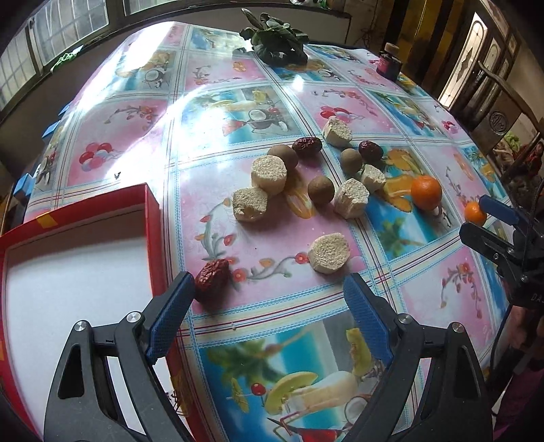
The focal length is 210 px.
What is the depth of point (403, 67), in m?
0.84
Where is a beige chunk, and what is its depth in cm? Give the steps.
Pixel: (329, 251)
Endpoints: (308, 259), (349, 249)
Size in the image = √((349 - 308)² + (259 - 249)²) = 42 px
True size ≈ 2.8 cm
Distance = focal length × true size / size in the image = 210 × 2.8 / 42 = 14.0 cm
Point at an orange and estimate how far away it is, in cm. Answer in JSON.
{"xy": [425, 190], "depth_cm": 15.2}
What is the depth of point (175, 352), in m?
0.10
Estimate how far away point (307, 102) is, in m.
0.24
